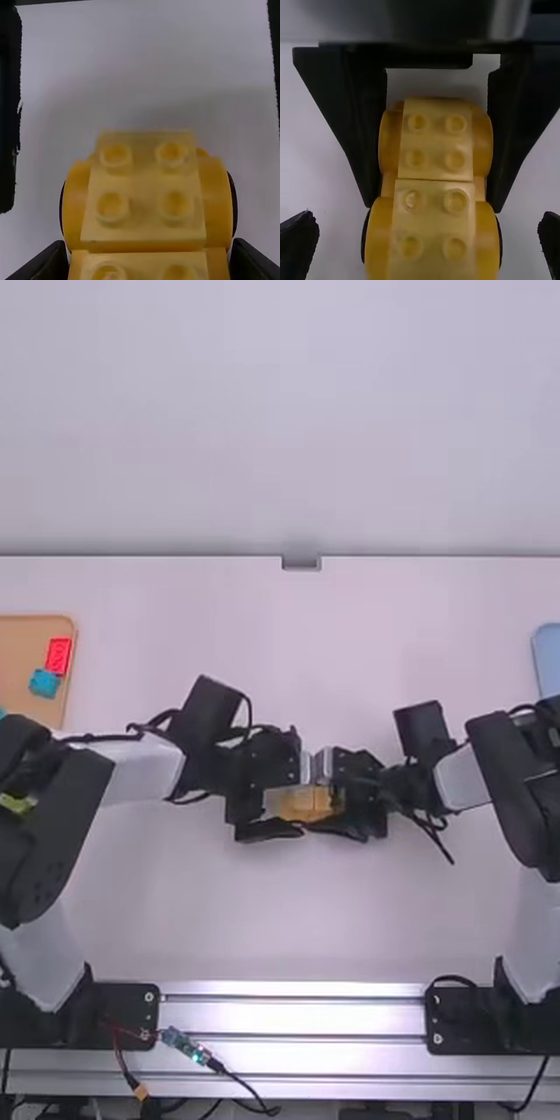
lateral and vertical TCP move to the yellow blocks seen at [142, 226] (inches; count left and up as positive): 0.1, 1.1
